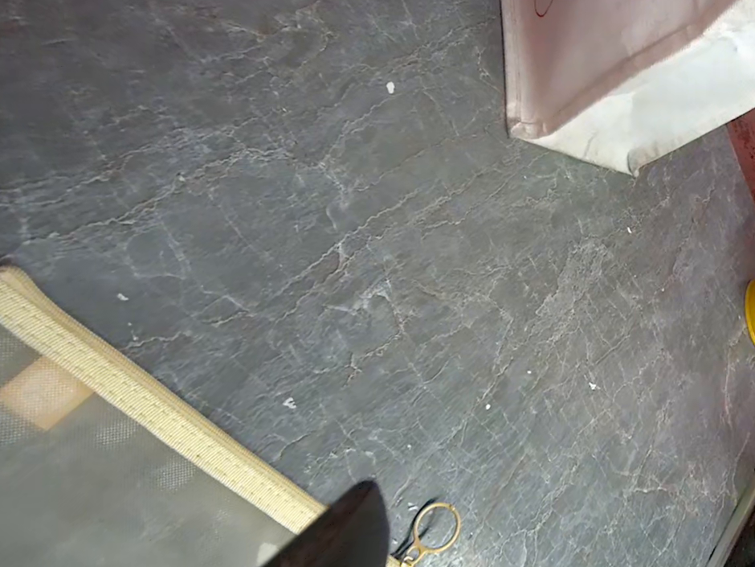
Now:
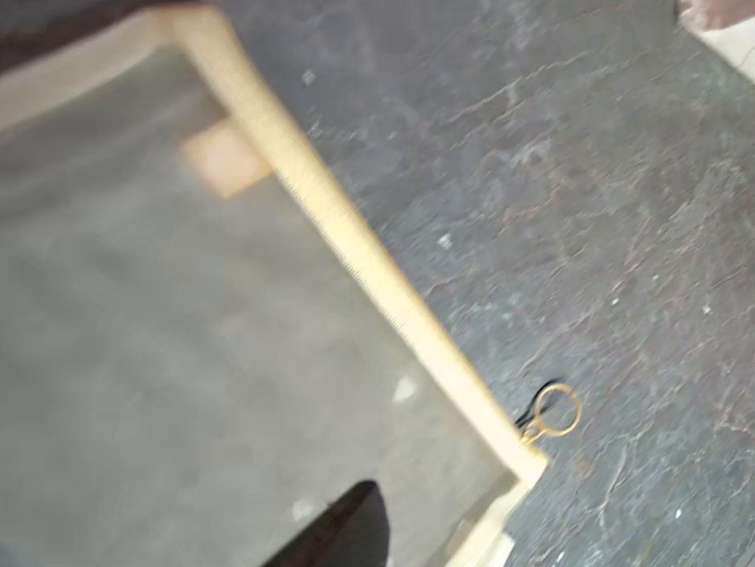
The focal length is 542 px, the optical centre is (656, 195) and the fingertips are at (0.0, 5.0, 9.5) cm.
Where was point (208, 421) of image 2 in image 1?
out of view
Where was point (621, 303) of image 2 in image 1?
[495, 407]
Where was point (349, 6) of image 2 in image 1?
[157, 223]
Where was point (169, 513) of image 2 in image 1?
out of view
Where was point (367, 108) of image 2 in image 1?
[188, 307]
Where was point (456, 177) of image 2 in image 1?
[293, 341]
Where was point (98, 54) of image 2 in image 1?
out of view
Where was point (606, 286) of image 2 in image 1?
[476, 395]
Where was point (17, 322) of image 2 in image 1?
out of view
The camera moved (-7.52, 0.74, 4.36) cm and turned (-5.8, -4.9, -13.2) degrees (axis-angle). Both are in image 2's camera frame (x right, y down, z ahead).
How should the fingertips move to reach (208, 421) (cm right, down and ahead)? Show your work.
In image 1: out of view, so can't triangulate
Estimated depth ≈ 17.6 cm
Right of the camera ≈ -14.6 cm
Down from the camera ≈ 6.9 cm
Offset = (right, down, depth) − fingertips = (-14.6, 6.9, 17.6) − (0.0, 5.0, 9.5) = (-14.6, 1.9, 8.1) cm
Between the fingers? no
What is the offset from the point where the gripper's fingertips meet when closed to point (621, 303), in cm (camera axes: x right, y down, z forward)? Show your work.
In image 1: (495, 407)
Lens distortion: small
Corrected for the turn = (495, 407) rotated by (5.8, 4.9, 13.2) degrees = (513, 308)
Shift in x = 513 − 621 = -108 px
Pixels from centre = 513 − 656 = -143 px
Depth = (focal length × move right − pixels from centre × move ahead) ÷ shift = (542 × (-7.52) − (-143) × 4.36) ÷ (-108) = (-4075.84 − (-623.48)) ÷ (-108) = -3452.36 ÷ (-108) = 32.0 cm
Right of the camera ≈ -2.1 cm
Down from the camera ≈ 6.0 cm
Offset = (right, down, depth) − fingertips = (-2.1, 6.0, 32.0) − (0.0, 5.0, 9.5) = (-2.1, 1.0, 22.5) cm
Between the fingers? no
